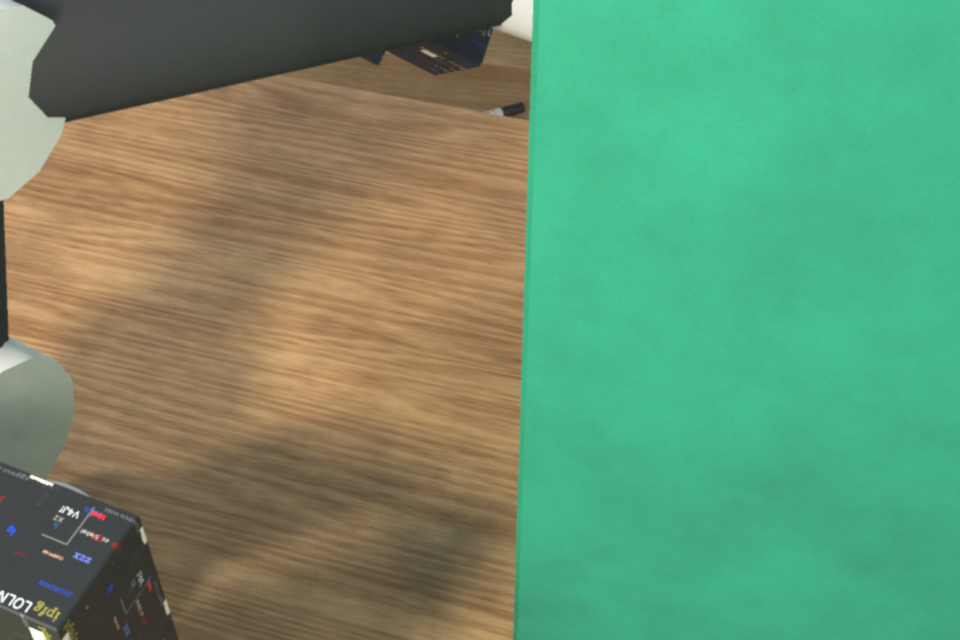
Looking at this photo, what's the depth of the spot at pixel <241, 463>, in mm? Digits only.

966

Does the spot at pixel <709, 111> lie farther from the camera than the spot at pixel <416, 81>?

No.

Estimate the distance between the camera and the spot at pixel <450, 88>. (Unit: mm) Digits only.

2275

hey which is further back, the spot at pixel <658, 43> or the spot at pixel <48, 470>

spot at pixel <48, 470>

Could you estimate how far the spot at pixel <489, 66> is from the camera, in mm? Digits only.

2312

